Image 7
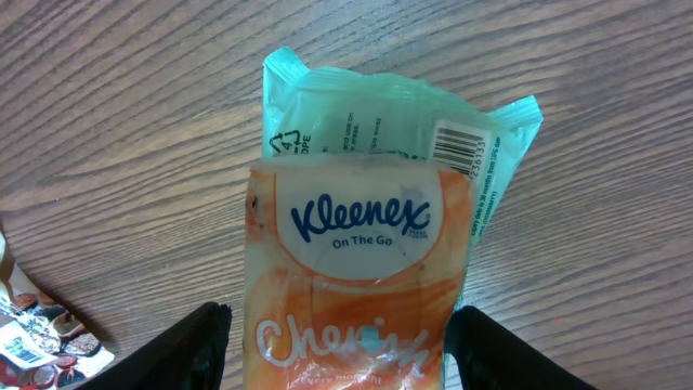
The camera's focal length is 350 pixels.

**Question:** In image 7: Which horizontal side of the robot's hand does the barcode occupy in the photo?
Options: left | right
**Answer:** right

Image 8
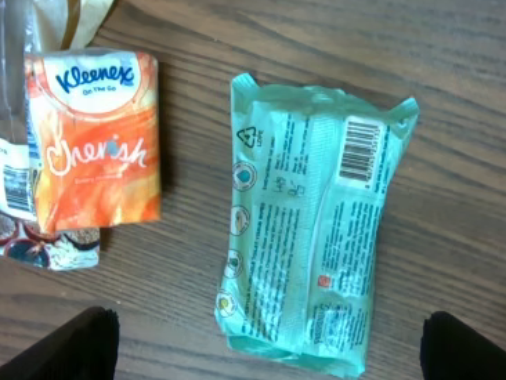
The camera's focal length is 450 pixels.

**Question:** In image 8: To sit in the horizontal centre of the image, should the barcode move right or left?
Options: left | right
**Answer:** right

